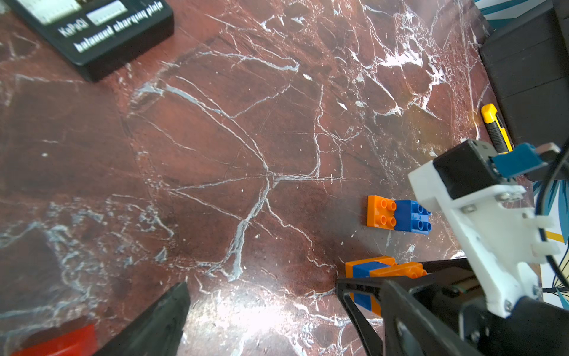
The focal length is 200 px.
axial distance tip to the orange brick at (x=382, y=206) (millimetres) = 113
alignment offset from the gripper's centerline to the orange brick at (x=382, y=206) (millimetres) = 105 to the right, 33 down
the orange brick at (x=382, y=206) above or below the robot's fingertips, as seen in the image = above
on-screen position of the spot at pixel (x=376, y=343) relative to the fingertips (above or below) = below
